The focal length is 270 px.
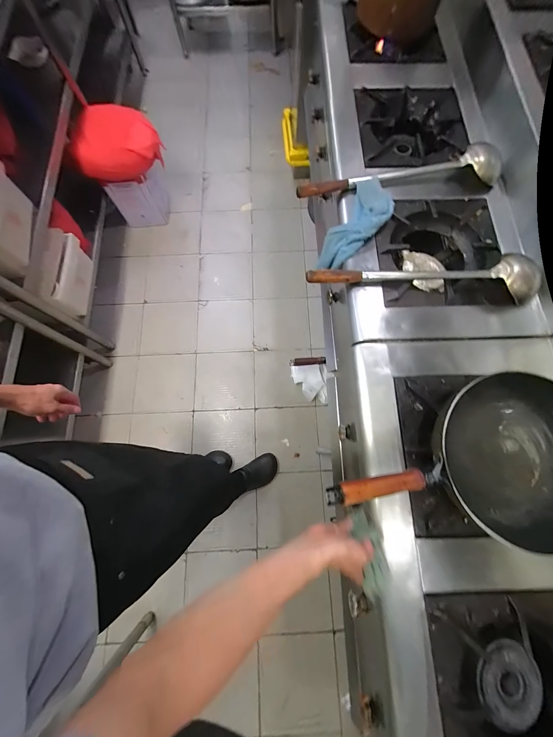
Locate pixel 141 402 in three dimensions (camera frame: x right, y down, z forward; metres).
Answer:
(-0.676, 0.172, 1.357)

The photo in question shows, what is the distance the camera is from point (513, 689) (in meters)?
0.48

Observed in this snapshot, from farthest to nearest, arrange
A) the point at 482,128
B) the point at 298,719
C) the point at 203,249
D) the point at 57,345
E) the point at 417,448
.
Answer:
1. the point at 203,249
2. the point at 57,345
3. the point at 298,719
4. the point at 482,128
5. the point at 417,448

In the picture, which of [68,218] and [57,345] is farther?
[57,345]

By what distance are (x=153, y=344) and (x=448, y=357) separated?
4.390ft

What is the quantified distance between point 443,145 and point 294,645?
1765mm

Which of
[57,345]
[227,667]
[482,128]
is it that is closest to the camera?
[227,667]

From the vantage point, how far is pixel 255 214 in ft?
5.47

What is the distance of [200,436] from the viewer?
4.250ft

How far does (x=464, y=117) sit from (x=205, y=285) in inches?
48.54

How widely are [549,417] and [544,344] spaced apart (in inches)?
8.00

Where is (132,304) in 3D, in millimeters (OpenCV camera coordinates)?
(-804, -355, 1514)

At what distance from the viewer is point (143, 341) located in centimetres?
144.2

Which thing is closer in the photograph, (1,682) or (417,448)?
(1,682)

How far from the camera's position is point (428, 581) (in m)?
0.47

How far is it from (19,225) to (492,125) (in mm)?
1475

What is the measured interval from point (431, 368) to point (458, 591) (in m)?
0.40

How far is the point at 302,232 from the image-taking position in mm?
1560

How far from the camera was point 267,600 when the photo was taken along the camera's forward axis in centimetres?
36.6

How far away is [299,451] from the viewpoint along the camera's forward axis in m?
1.26

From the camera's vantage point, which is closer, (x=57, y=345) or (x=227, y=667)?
(x=227, y=667)

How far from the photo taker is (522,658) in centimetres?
48.8

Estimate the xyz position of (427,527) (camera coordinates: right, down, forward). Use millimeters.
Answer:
(272, 286, 488)
